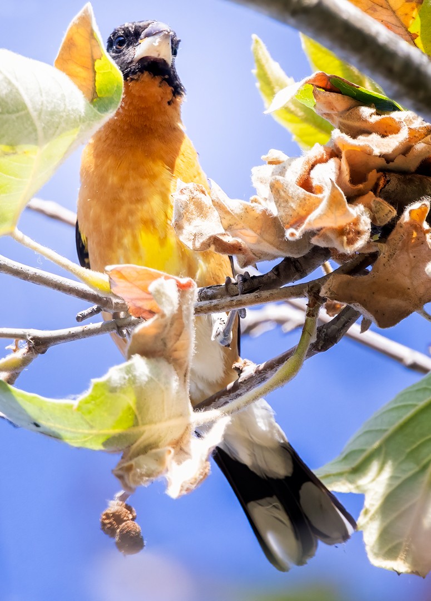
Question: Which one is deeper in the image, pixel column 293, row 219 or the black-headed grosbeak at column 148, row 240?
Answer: The black-headed grosbeak at column 148, row 240

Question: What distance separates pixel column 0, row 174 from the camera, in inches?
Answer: 5.8 in

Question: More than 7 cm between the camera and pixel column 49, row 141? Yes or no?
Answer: Yes

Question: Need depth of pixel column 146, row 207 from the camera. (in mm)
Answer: 273 mm

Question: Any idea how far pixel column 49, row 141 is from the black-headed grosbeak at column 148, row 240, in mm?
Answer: 130 mm

